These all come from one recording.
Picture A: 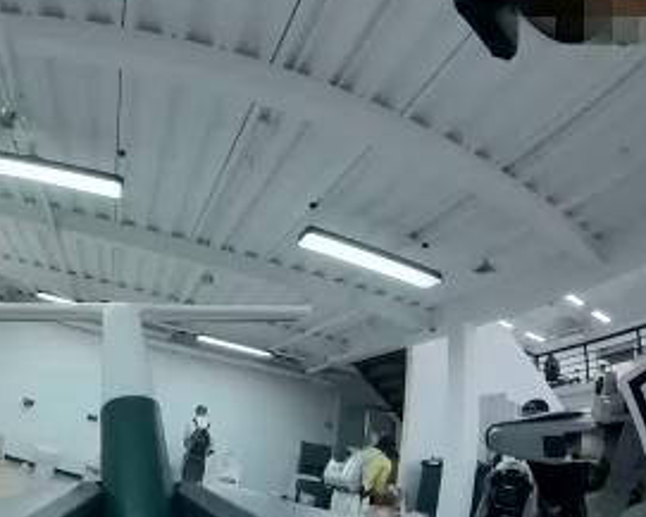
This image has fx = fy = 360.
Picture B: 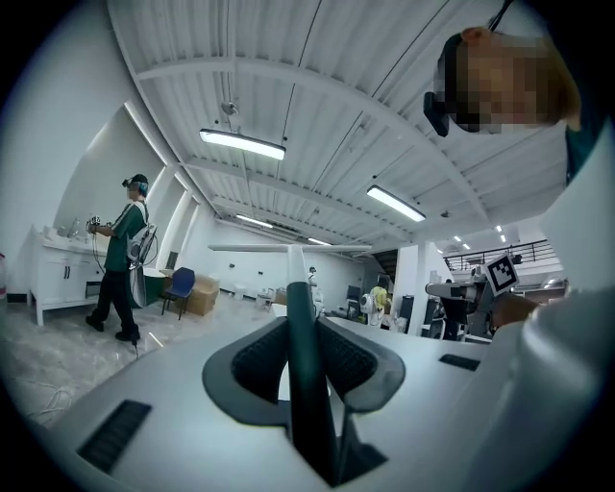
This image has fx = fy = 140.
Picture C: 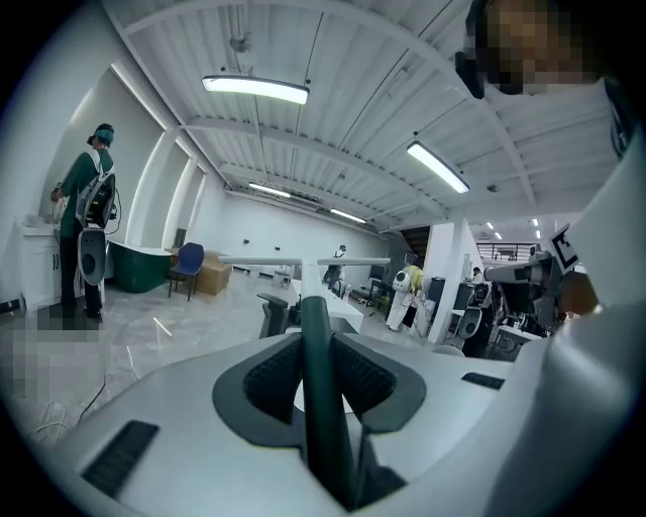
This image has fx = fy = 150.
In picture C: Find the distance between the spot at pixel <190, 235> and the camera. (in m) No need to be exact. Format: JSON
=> {"result_m": 3.3}
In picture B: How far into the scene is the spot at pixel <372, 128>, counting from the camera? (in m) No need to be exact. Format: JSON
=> {"result_m": 1.3}
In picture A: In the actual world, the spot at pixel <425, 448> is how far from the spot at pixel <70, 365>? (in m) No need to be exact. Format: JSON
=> {"result_m": 4.9}
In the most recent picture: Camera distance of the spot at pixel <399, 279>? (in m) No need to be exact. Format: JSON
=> {"result_m": 3.0}
